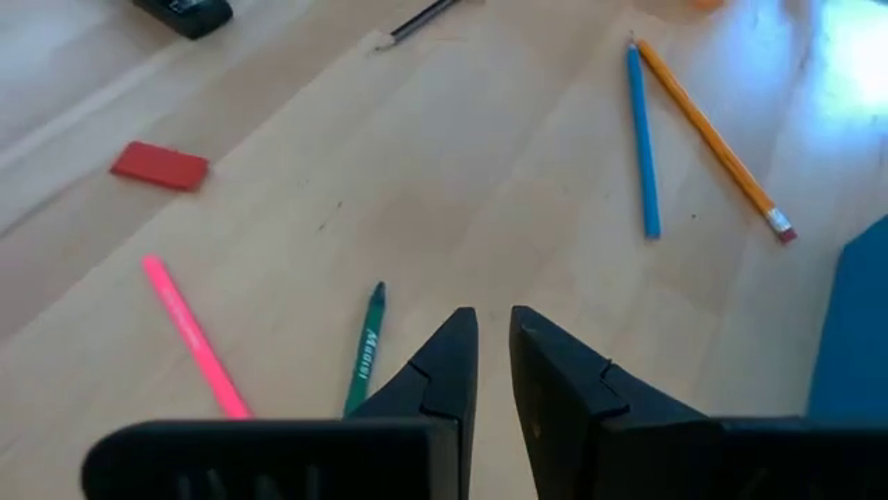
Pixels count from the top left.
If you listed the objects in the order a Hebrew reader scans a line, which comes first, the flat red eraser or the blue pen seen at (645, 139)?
The blue pen.

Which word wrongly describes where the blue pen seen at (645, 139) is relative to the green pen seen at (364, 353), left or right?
Left.

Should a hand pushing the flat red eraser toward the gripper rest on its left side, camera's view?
Yes.

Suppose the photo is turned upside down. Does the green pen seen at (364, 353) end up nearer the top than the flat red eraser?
Yes.

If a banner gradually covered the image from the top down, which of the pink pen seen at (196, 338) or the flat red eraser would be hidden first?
The flat red eraser.

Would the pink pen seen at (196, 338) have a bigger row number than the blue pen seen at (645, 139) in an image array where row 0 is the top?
Yes.

